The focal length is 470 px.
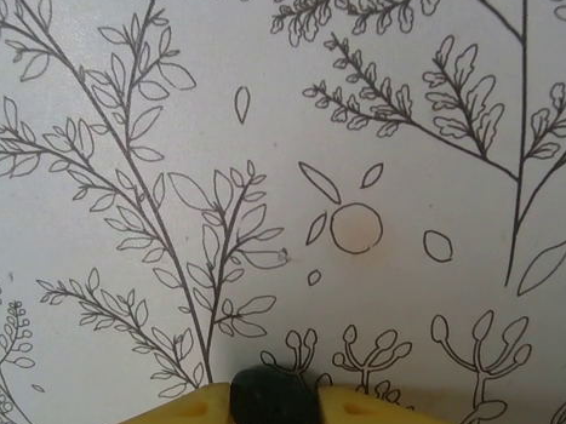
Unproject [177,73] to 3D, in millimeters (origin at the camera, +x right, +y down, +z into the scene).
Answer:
(-17, -22, 76)

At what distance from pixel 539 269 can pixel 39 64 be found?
0.090 metres

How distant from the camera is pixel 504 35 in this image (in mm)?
69

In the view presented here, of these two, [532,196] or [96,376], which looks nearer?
[532,196]

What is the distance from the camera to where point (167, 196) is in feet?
0.273

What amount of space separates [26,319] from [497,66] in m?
0.099

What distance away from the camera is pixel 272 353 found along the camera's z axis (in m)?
0.090

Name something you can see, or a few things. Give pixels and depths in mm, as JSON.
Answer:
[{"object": "black earbud", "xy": [269, 410], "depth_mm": 84}]

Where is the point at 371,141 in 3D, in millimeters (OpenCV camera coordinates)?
(14, -11, 76)

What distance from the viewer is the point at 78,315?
0.094 meters

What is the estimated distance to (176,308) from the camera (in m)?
0.090

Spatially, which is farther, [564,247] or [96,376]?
[96,376]

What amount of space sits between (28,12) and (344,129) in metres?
0.055

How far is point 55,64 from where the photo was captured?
79 millimetres

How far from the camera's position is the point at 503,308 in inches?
3.20

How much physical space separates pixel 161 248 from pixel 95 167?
0.061ft

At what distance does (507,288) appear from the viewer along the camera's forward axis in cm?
8.0

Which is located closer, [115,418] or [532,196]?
[532,196]
